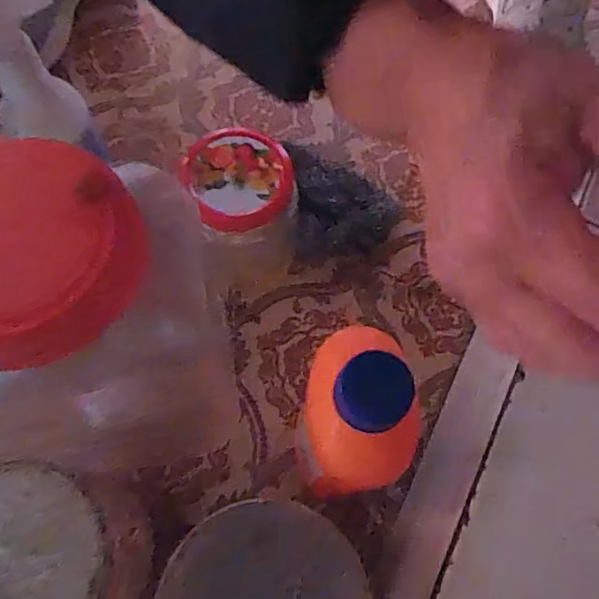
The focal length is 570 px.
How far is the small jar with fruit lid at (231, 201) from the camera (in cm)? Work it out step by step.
Edges: (219, 129), (273, 287)
Actual size ≈ 12.0 cm
Apparent size = √((273 - 219)² + (287 - 129)²) = 167 px
Distance = focal length × actual size / apparent size = 570 × 12.0 / 167 = 41.0 cm
